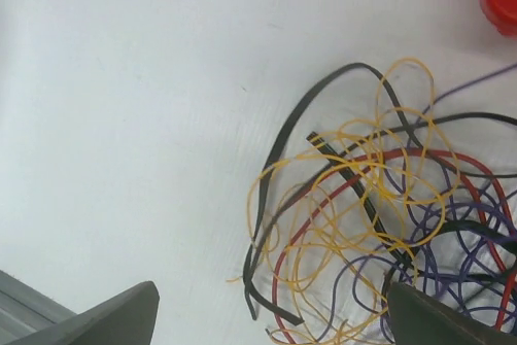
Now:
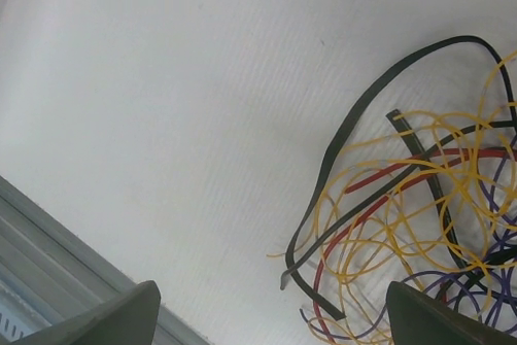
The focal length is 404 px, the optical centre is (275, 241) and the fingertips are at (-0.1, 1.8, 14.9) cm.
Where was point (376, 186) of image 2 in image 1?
[307, 198]
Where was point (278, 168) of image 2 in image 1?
[223, 199]
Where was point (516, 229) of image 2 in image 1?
[430, 212]
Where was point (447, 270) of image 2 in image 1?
[379, 257]
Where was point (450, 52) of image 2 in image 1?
[345, 79]
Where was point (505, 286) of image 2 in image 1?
[428, 263]
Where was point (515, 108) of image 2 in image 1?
[403, 114]
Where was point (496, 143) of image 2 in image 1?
[395, 145]
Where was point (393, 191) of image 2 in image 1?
[323, 201]
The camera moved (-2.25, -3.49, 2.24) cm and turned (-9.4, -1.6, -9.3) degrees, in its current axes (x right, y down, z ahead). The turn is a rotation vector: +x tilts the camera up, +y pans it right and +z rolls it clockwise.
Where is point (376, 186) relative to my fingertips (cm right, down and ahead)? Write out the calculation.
In image 1: (307, 198)
Lens distortion: small
With the camera's turn undone = (307, 198) rotated by (9.4, 1.6, 9.3) degrees = (332, 136)
Disparity in y = 136 - 186 = -50 px
Pixels from centre = 136 - 241 = -105 px
Depth = (focal length * move down - pixels from centre * move ahead) / disparity = (404 * (-3.49) - (-105) * 2.24) / (-50) = (-1409.96 - (-235.2)) / (-50) = -1174.76 / (-50) = 23.5 cm
Right of the camera = (x - centre x) * depth / focal length = (376 - 275) * 23.5 / 404 = 5.9 cm
Down from the camera = (y - centre y) * depth / focal length = (186 - 241) * 23.5 / 404 = -3.2 cm
Offset = (right, down, depth) - fingertips = (5.9, -3.2, 23.5) - (-0.1, 1.8, 14.9) = (6.0, -5.0, 8.6) cm
Between the fingers? no
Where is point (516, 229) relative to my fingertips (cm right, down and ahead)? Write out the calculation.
In image 1: (430, 212)
Lens distortion: small
With the camera's turn undone = (430, 212) rotated by (9.4, 1.6, 9.3) degrees = (455, 171)
Disparity in x = 455 - 516 = -61 px
Pixels from centre = 455 - 275 = 180 px
Depth = (focal length * move right - pixels from centre * move ahead) / disparity = (404 * (-2.25) - 180 * 2.24) / (-61) = (-909 - 403.2) / (-61) = -1312.2 / (-61) = 21.5 cm
Right of the camera = (x - centre x) * depth / focal length = (516 - 275) * 21.5 / 404 = 12.8 cm
Down from the camera = (y - centre y) * depth / focal length = (229 - 241) * 21.5 / 404 = -0.6 cm
Offset = (right, down, depth) - fingertips = (12.8, -0.6, 21.5) - (-0.1, 1.8, 14.9) = (12.9, -2.4, 6.6) cm
Between the fingers? no
